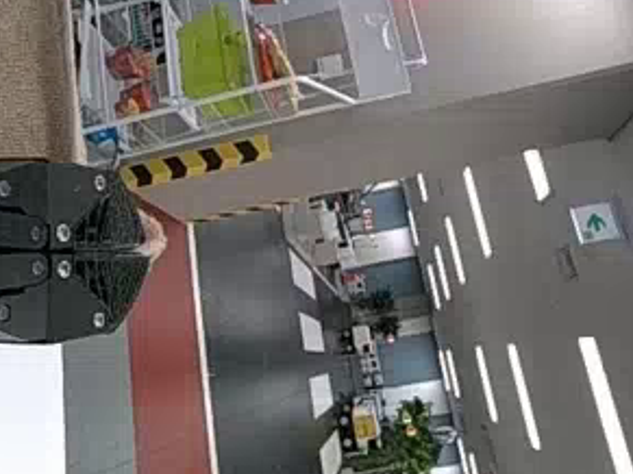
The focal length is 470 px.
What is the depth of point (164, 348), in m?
2.655
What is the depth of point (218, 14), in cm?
171.1
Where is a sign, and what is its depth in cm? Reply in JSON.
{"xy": [597, 227], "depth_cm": 282.1}
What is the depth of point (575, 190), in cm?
341.6
